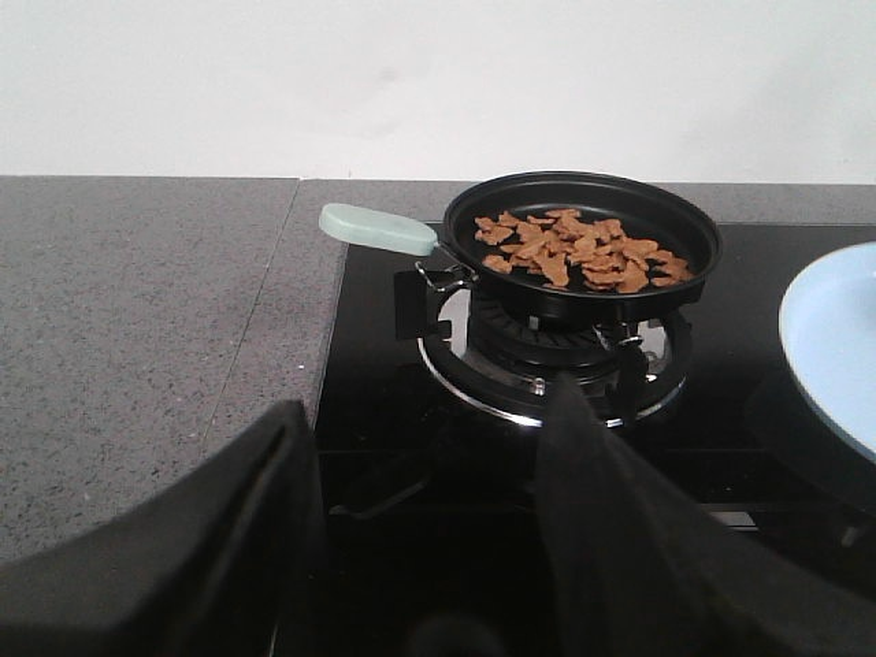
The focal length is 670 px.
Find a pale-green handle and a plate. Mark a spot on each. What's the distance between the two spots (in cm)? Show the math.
Pale-green handle: at (353, 225), depth ≈ 33.8 cm
Plate: at (828, 301), depth ≈ 46.3 cm
Gap across the image ≈ 31.2 cm
Depth gap = 46.3 − 33.8 = 12.5 cm
Distance = √(gap across the image² + depth gap²) = √(31.2² + 12.5²) = 33.6 cm
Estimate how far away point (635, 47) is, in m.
0.609
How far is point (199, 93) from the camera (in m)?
0.622
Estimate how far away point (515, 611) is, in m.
0.291
